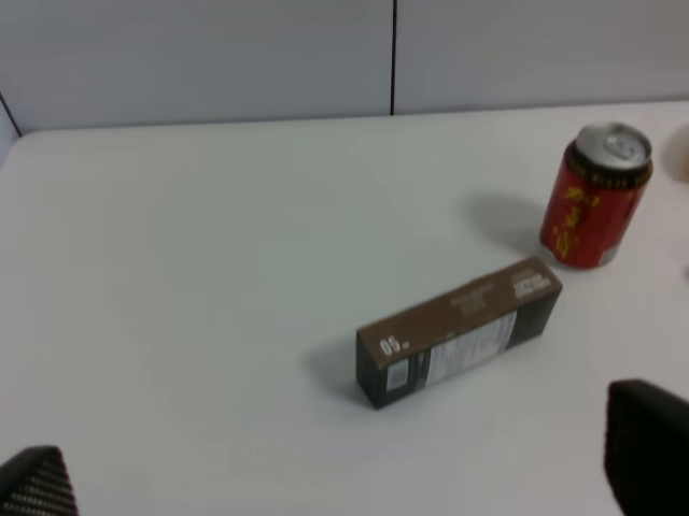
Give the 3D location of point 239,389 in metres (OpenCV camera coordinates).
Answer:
(-0.082, 0.094, 0.482)

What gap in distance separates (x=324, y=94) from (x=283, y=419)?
361mm

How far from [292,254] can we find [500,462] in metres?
0.246

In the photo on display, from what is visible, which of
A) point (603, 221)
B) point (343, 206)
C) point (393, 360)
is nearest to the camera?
point (393, 360)

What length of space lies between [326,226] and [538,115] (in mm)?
278

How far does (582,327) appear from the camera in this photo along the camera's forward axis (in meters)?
0.516

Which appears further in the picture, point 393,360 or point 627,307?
point 627,307

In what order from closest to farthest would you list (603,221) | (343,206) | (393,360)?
1. (393,360)
2. (603,221)
3. (343,206)

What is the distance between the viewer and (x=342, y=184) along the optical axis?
636 millimetres

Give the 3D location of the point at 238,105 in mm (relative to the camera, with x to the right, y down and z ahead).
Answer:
(-118, -164, 688)

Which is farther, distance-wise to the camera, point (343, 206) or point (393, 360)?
point (343, 206)

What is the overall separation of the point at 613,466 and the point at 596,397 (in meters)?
0.385

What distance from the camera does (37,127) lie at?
0.698m

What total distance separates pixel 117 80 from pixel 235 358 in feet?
1.096

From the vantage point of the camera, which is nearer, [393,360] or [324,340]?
[393,360]

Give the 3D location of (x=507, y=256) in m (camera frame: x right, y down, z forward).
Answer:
(0.136, -0.005, 0.568)

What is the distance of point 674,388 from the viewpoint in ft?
1.569

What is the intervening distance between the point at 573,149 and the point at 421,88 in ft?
0.758

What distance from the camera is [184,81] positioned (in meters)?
0.663

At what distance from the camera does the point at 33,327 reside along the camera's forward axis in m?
0.523

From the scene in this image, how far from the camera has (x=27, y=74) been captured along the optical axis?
649 millimetres

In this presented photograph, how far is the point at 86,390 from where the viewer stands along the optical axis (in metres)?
0.483

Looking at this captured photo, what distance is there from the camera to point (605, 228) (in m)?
0.511
